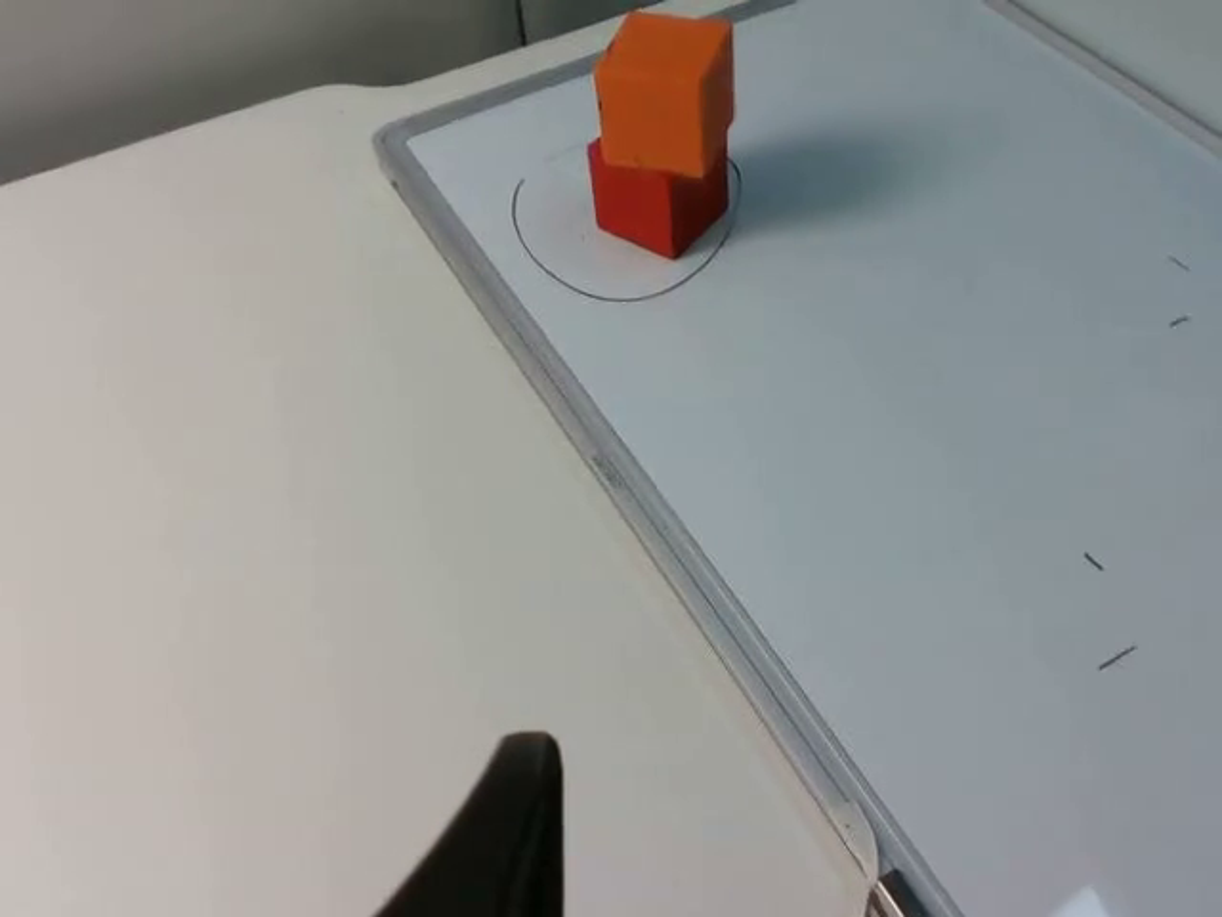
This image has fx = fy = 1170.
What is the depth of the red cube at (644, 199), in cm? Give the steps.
True span ≈ 6.8 cm
Edge pixels: (594, 195), (727, 207)
Apparent span = √((727 - 594)² + (207 - 195)²) = 134 px
Depth = focal length × true span / apparent span = 1170 × 6.8 / 134 = 59.4 cm
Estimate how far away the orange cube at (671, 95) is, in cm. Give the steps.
True span ≈ 6.2 cm
Edge pixels: (596, 88), (731, 101)
Apparent span = √((731 - 596)² + (101 - 88)²) = 136 px
Depth = focal length × true span / apparent span = 1170 × 6.2 / 136 = 53.3 cm
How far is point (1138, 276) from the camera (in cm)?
55.6
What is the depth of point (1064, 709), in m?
0.41
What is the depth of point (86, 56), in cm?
71.3
